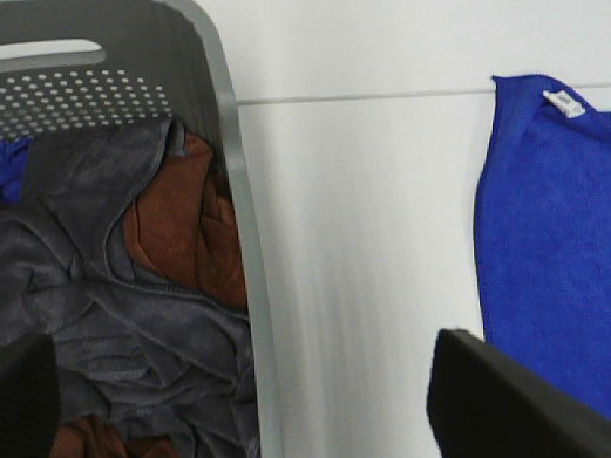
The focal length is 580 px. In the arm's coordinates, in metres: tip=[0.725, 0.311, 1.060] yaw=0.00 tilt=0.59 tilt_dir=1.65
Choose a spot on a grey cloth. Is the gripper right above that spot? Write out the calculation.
Grey cloth: at (94, 319)
Going straight down, the gripper lands at: (254, 360)
Error right in the image ≈ -0.111 m
Error up in the image ≈ 0.026 m
Image right, in the arm's axes = (cos(yaw), sin(yaw)) = (cos(0.00), sin(0.00)) = (1.000, 0.000)
Image up, in the arm's axes = (-sin(yaw), cos(yaw)) = (0.000, 1.000)
Move = error right · image right + error up · image up = -0.111 · (1.000, 0.000) + 0.026 · (0.000, 1.000) = (-0.111, 0.026) m
New position = tip + move = (0.725, 0.311) + (-0.111, 0.026) = (0.614, 0.337) m
Distance to move = √((-0.111)² + 0.026²) = 0.114 m
Lined up (within 0.02 m)? 0.114 ≥ 0.02, so no
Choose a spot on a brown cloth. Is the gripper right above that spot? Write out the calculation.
Brown cloth: at (192, 230)
Going straight down, the gripper lands at: (254, 360)
Error right in the image ≈ -0.044 m
Error up in the image ≈ 0.089 m
Image right, in the arm's axes = (cos(yaw), sin(yaw)) = (cos(0.00), sin(0.00)) = (1.000, 0.000)
Image up, in the arm's axes = (-sin(yaw), cos(yaw)) = (0.000, 1.000)
Move = error right · image right + error up · image up = -0.044 · (1.000, 0.000) + 0.089 · (0.000, 1.000) = (-0.044, 0.089) m
New position = tip + move = (0.725, 0.311) + (-0.044, 0.089) = (0.681, 0.400) m
Distance to move = √((-0.044)² + 0.089²) = 0.099 m
Lined up (within 0.02 m)? 0.099 ≥ 0.02, so no
